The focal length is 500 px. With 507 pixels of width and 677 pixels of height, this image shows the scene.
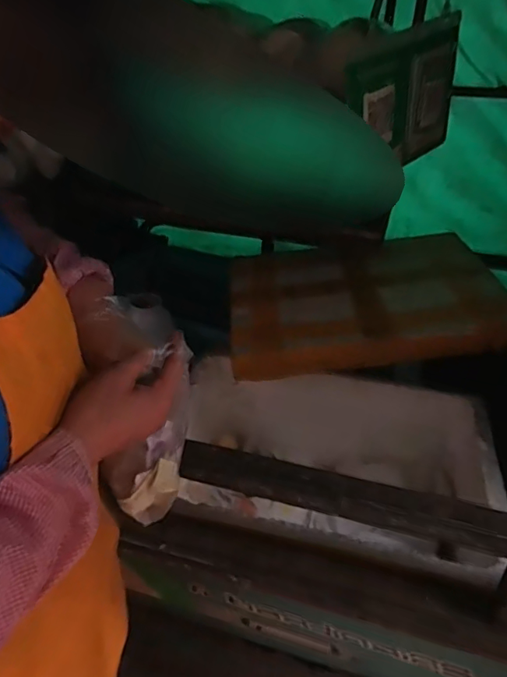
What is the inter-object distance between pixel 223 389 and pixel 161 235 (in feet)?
2.456

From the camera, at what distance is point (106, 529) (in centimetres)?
51.6

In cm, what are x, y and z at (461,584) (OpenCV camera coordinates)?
(26.8, 31.7, 64.8)

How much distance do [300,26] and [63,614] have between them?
1013 millimetres

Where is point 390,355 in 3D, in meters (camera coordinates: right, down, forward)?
(0.259, 0.032, 0.947)

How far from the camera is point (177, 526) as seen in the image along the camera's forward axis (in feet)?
2.337

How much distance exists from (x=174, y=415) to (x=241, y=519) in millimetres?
278

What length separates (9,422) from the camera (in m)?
0.335

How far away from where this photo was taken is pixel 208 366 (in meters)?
1.073

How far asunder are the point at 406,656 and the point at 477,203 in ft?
3.385

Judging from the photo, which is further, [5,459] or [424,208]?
[424,208]

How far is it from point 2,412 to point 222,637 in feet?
2.223

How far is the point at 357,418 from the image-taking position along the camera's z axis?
1.062m

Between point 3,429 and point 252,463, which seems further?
point 252,463

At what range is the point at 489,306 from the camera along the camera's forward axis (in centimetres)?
96.9

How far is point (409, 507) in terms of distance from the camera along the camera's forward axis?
0.556m

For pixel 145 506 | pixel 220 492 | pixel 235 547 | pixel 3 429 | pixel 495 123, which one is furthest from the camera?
pixel 495 123

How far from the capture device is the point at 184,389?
0.542 meters

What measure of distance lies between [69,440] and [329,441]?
0.779 m

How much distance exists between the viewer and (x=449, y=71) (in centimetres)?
72.1

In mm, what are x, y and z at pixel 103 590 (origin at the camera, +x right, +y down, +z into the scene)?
(-150, 252, 504)

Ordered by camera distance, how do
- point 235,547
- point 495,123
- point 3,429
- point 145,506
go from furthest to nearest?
1. point 495,123
2. point 235,547
3. point 145,506
4. point 3,429

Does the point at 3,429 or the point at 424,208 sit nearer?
the point at 3,429
